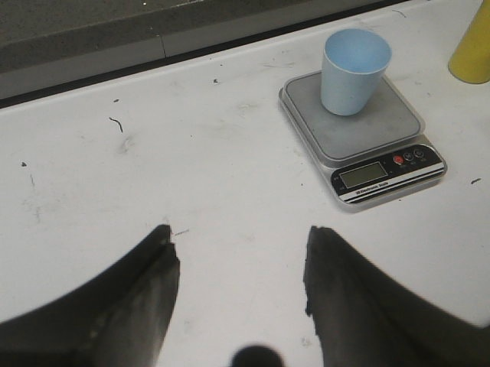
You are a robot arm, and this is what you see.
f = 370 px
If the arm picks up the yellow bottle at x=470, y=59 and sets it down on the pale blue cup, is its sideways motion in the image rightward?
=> no
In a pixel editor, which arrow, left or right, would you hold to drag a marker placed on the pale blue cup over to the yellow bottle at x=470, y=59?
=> right
